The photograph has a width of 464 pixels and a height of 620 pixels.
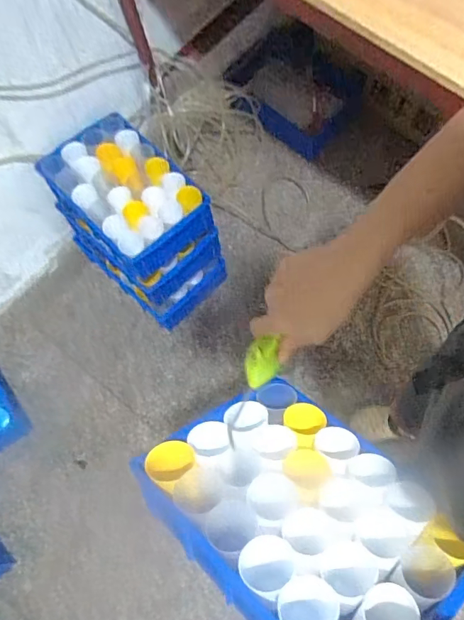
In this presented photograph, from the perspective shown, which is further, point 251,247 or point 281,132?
point 281,132

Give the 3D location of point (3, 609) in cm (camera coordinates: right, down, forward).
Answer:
(-62.5, 84.3, 117.8)

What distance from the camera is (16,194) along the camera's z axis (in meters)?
1.424

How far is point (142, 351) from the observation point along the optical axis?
142.4 cm

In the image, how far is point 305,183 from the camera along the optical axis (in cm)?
161.8

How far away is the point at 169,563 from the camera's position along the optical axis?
1140 mm

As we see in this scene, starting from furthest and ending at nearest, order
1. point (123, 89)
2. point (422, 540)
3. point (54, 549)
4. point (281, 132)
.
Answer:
point (281, 132) > point (123, 89) > point (54, 549) > point (422, 540)

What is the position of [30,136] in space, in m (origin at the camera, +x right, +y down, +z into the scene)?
(-0.482, -0.392, 1.355)

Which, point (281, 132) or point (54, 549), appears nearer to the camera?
point (54, 549)

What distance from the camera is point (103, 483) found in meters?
1.269

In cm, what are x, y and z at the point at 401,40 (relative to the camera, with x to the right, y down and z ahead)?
(27.6, -39.5, 77.6)

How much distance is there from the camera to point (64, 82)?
1343mm

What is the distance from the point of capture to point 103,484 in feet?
4.155

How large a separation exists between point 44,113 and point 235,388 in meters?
0.843

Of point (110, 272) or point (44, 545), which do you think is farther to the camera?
point (110, 272)

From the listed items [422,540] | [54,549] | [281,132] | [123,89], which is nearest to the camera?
[422,540]

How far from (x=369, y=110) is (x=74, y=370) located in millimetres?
1253

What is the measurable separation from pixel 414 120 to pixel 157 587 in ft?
5.292

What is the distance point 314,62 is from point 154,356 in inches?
38.62

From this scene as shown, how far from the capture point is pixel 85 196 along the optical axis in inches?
51.21

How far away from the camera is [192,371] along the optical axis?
1.369 m

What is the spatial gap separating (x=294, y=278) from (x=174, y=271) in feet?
3.020

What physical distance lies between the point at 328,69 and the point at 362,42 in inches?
29.83
